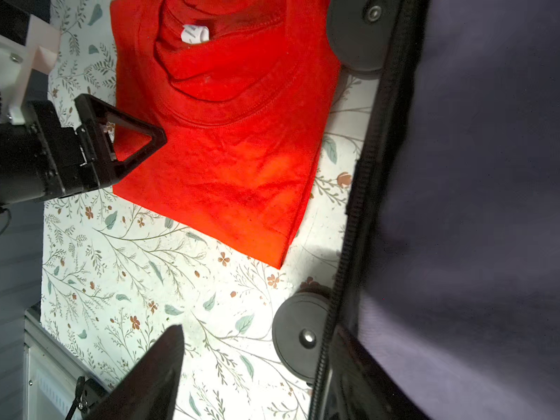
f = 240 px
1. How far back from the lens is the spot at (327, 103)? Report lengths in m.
0.179 metres
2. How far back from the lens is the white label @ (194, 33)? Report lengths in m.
0.192 metres
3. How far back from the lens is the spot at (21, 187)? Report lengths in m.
0.158 metres
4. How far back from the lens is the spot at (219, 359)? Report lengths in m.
0.264 metres
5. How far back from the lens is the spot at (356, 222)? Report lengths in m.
0.097 metres
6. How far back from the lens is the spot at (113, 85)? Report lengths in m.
0.280 metres
